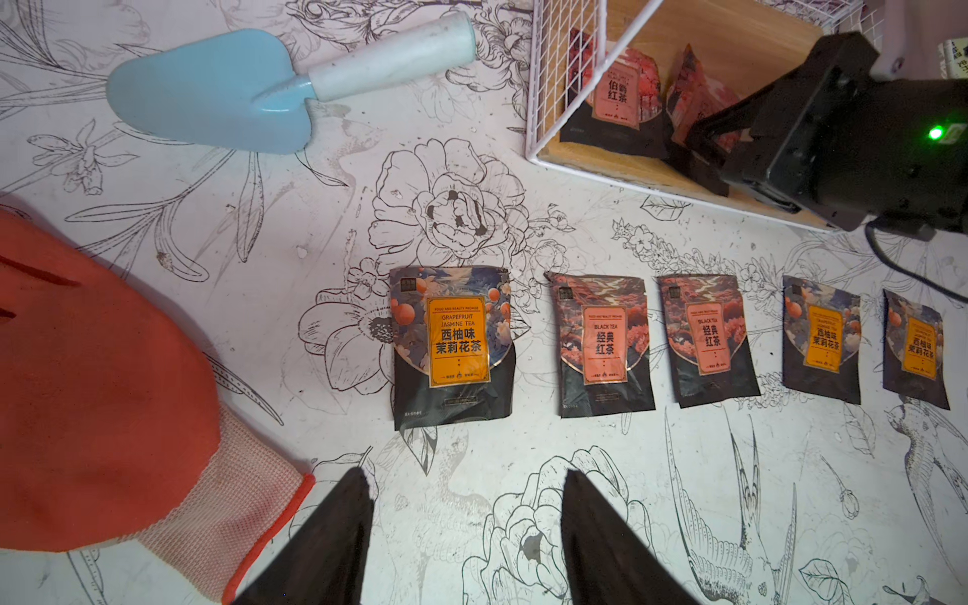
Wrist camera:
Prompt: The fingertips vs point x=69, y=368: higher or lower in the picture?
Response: Lower.

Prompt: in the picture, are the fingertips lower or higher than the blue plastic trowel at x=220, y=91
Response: Lower.

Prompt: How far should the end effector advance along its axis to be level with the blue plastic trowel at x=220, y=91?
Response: 0.158 m.

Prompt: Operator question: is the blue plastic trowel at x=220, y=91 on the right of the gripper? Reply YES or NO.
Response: NO.

